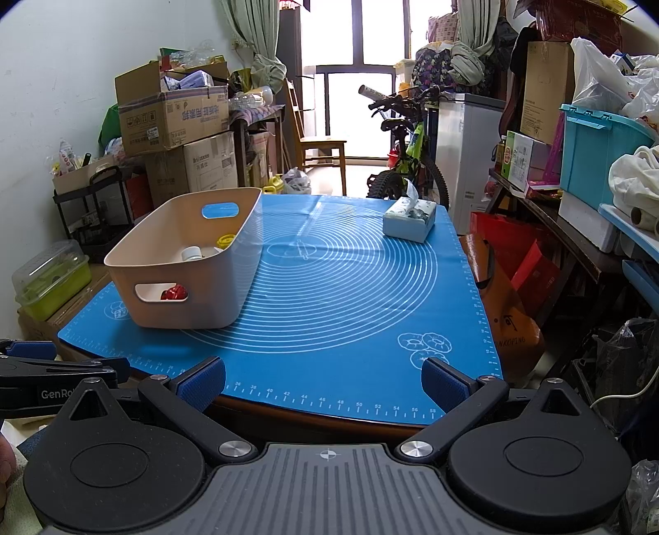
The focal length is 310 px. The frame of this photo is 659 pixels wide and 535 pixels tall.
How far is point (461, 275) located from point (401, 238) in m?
0.161

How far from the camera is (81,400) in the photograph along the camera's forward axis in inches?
2.50

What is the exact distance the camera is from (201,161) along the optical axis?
3.732ft

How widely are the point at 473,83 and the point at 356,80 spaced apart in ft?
5.193

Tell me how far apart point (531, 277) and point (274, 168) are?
1.779 m

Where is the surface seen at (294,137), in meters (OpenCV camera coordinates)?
(-0.243, -1.107, 2.041)

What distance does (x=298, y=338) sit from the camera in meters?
0.389

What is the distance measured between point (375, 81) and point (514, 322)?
117.54 inches

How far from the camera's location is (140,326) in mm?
400

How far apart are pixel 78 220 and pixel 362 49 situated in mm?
2993

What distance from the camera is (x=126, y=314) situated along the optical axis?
431 mm

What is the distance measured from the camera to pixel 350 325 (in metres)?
0.408

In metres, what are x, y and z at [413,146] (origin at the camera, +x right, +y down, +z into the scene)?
(0.385, -0.646, 1.252)

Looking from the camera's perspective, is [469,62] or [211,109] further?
[469,62]

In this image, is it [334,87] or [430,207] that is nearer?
[430,207]

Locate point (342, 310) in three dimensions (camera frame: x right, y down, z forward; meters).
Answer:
(0.021, 0.030, 0.433)

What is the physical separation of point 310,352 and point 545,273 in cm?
83.8

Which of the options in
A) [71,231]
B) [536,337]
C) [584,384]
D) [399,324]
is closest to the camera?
[399,324]

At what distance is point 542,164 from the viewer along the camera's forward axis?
851 millimetres

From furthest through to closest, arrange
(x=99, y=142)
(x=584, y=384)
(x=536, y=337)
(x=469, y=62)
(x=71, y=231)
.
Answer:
(x=469, y=62)
(x=99, y=142)
(x=71, y=231)
(x=536, y=337)
(x=584, y=384)

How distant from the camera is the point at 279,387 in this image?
0.324 m

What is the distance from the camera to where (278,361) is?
1.169ft

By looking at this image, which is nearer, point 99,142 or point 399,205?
point 399,205
